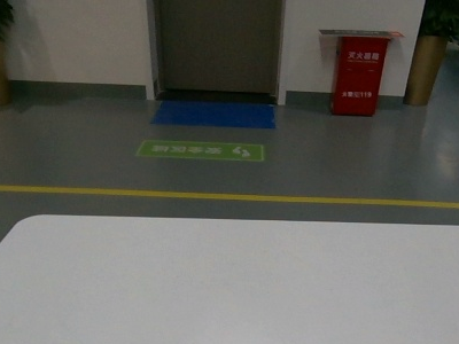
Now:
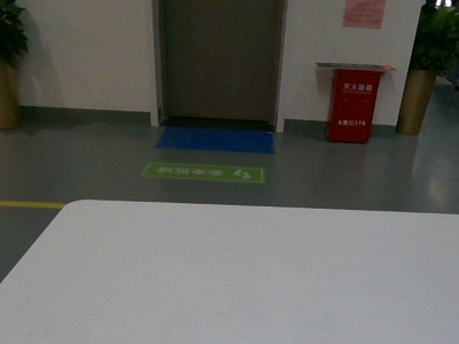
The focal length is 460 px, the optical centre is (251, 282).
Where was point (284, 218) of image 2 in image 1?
[269, 230]
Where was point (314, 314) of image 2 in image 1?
out of view
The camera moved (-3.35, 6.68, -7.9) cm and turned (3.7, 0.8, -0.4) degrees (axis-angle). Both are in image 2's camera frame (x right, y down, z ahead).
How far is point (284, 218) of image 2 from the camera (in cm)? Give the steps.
Same point in image 1: (269, 230)
Lens distortion: small
With the camera's turn undone = (269, 230) rotated by (-3.7, -0.8, 0.4) degrees = (263, 260)
Shift in y = 260 − 218 = 42 px
Pixels from centre = 260 − 282 = -22 px
Depth = (focal length × move down − pixels from centre × move ahead) ÷ shift = (460 × 6.68 − (-22) × (-7.9)) ÷ 42 = (3072.8 − 173.8) ÷ 42 = 2899 ÷ 42 = 69.0 cm
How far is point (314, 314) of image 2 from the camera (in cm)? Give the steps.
Same point in image 1: out of view, so can't triangulate
Depth ≈ 47.8 cm
